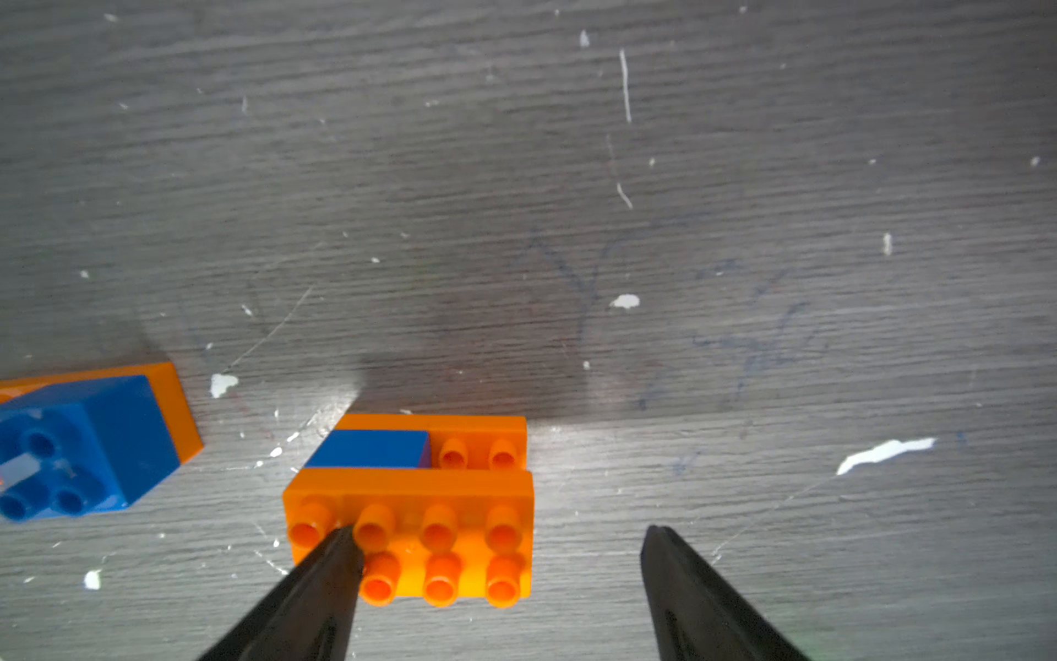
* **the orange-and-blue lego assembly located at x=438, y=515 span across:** 6.0 centimetres
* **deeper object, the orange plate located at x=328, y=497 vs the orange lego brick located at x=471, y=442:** The orange lego brick
